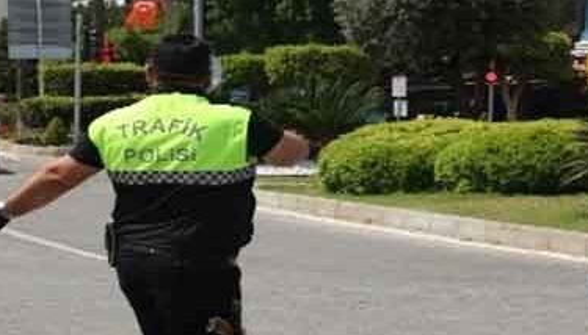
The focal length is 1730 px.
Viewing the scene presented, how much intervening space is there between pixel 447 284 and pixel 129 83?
36.7 meters

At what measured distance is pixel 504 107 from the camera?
5128 cm

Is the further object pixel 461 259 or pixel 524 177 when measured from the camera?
pixel 524 177

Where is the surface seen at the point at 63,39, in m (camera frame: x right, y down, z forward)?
(-6.67, -3.70, 49.98)

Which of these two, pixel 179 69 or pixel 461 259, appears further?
pixel 461 259

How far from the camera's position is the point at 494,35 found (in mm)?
48523

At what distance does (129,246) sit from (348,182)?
61.2 feet

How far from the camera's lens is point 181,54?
6.15m

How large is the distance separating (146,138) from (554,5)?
44.5 metres

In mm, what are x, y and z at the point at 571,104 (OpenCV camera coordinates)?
(8239, -1886, 51794)

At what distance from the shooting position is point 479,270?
1586cm

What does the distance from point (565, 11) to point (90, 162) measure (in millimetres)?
47435

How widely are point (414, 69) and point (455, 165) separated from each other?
26531 millimetres

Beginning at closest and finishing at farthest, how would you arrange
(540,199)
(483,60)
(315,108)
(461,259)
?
1. (461,259)
2. (540,199)
3. (315,108)
4. (483,60)

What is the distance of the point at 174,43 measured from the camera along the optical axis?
246 inches

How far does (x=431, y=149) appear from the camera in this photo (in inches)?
956

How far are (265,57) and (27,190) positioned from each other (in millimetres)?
40276

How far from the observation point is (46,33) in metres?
49.3

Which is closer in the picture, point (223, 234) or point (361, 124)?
point (223, 234)

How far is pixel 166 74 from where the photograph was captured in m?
6.16

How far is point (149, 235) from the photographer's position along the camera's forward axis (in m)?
6.00

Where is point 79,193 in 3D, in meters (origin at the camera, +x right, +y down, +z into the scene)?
(-3.53, 0.43, 28.39)

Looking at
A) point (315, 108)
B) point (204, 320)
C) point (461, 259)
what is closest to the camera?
point (204, 320)
